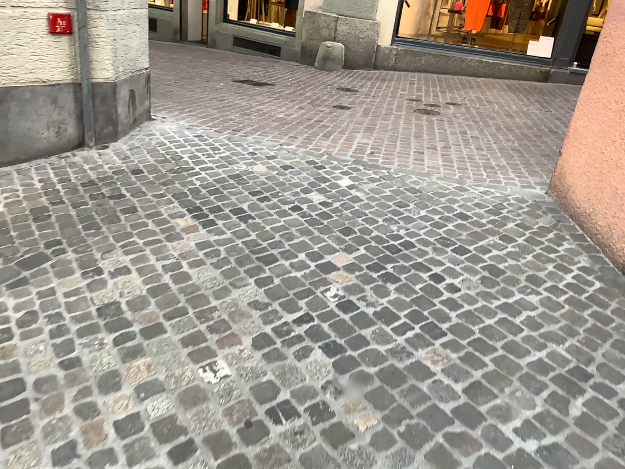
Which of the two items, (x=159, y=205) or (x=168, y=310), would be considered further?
(x=159, y=205)

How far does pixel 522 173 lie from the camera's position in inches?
151

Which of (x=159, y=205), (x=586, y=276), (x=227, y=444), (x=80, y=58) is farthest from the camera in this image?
(x=80, y=58)

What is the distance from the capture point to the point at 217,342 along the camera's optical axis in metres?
2.03

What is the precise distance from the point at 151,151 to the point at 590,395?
3.09 meters

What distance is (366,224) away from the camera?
9.51 feet

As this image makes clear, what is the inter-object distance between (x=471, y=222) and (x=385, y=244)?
619mm

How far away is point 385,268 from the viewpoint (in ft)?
8.27

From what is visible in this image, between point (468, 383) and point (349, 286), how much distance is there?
0.71 metres

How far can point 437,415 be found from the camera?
1737 millimetres

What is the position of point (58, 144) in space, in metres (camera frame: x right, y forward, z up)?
(-1.72, 3.58, 0.63)

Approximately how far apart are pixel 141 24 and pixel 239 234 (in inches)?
84.8

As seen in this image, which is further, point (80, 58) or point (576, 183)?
point (80, 58)

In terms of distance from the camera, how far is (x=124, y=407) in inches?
68.1

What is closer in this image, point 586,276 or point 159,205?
point 586,276

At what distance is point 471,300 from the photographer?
91.4 inches

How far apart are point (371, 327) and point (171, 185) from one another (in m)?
1.74

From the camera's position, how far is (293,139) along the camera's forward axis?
166 inches

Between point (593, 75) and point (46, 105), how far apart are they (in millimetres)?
3427

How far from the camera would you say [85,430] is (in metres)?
1.65

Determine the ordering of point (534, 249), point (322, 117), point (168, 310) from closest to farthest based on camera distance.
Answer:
point (168, 310), point (534, 249), point (322, 117)

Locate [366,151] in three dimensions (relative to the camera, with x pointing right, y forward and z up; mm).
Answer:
(460, 4051, 650)

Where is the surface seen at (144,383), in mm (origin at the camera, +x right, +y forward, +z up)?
(-576, 1832, -525)
